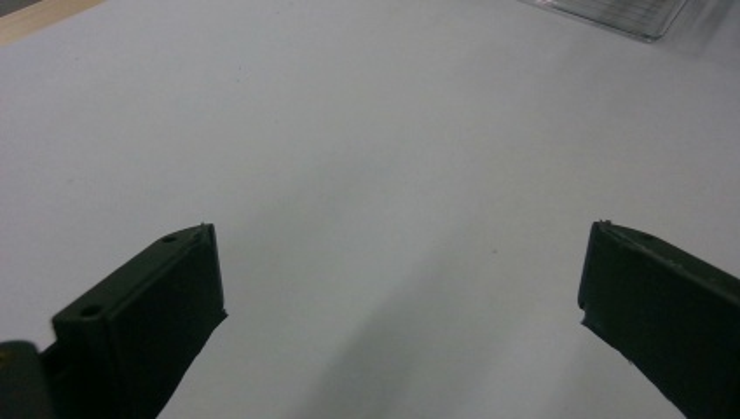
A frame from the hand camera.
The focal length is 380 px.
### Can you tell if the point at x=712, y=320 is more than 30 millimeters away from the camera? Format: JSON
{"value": true}

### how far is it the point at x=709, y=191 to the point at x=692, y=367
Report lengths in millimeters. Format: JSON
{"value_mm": 182}

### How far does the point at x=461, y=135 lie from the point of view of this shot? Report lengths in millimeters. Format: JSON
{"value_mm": 221}

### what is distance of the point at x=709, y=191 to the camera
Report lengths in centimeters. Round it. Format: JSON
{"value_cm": 20}

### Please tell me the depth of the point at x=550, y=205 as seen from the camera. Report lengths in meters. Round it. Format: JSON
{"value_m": 0.19}

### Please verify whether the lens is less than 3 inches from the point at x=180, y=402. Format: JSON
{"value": false}

